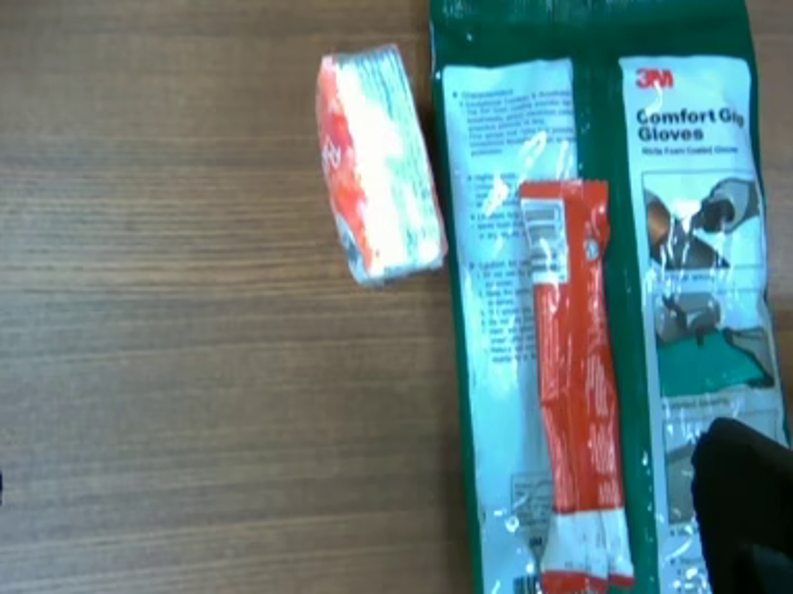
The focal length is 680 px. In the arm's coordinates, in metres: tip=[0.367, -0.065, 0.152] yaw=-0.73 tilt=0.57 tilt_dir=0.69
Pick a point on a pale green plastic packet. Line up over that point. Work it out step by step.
Pale green plastic packet: at (594, 84)
Where the gripper would land: (306, 357)
Error right in the picture ≈ 0.111 m
Error up in the picture ≈ 0.106 m
Picture right, in the arm's axes = (cos(yaw), sin(yaw)) = (cos(-0.73), sin(-0.73)) = (0.745, -0.667)
Picture up, in the arm's axes = (-sin(yaw), cos(yaw)) = (0.667, 0.745)
Move = error right * picture right + error up * picture up = 0.111 * (0.745, -0.667) + 0.106 * (0.667, 0.745) = (0.153, 0.005) m
Goal = tip + move = (0.367, -0.065) + (0.153, 0.005) = (0.520, -0.060) m
Length of the move = sqrt(0.153^2 + 0.005^2) = 0.153 m
Lined up already (within 0.02 m)? 0.153 >= 0.02, so no
